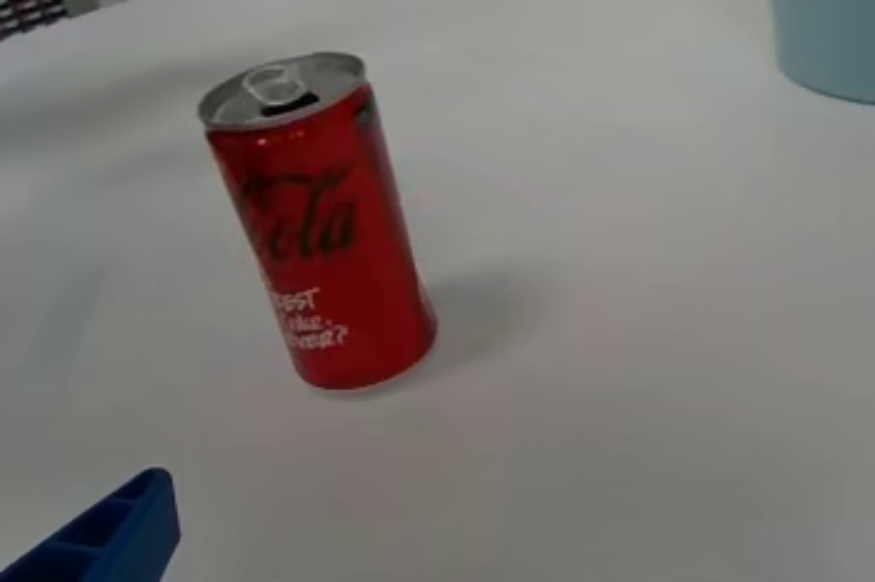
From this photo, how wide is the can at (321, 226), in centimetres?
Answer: ~4.7 cm
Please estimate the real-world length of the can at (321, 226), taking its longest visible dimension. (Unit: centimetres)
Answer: ~11.0 cm
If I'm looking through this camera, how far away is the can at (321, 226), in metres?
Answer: ~0.294 m
